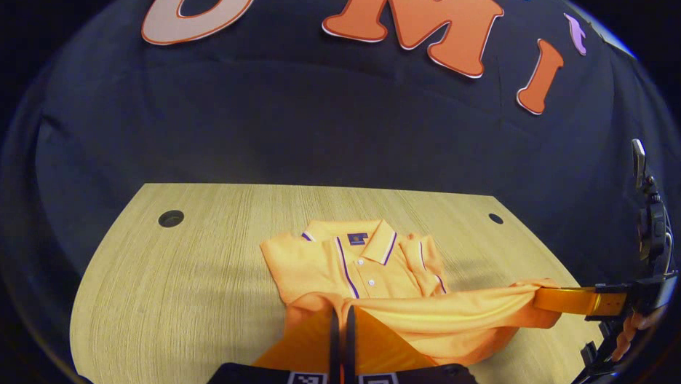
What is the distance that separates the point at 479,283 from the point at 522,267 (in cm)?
17.9

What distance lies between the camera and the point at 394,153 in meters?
0.548

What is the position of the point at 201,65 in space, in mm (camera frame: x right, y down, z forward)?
(-267, -288, 328)

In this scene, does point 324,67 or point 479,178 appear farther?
point 479,178

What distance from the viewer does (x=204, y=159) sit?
46.9cm

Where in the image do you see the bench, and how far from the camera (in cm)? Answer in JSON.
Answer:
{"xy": [182, 287], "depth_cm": 25.7}

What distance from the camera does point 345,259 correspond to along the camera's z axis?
36.6 centimetres

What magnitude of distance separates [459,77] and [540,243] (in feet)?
1.971

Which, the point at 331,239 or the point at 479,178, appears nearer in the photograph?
the point at 331,239

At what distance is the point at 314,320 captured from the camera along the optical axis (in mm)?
115

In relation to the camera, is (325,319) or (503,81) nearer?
(325,319)

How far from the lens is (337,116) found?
46.3 centimetres

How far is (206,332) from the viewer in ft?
0.682

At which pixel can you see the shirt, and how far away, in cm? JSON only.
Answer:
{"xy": [356, 265], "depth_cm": 35.9}

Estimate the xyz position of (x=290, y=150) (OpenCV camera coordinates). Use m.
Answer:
(-0.109, -0.105, 0.499)

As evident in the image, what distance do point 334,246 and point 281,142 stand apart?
27.5 centimetres

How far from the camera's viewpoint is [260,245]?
0.366 m

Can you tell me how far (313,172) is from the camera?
549 millimetres

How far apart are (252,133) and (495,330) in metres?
0.558
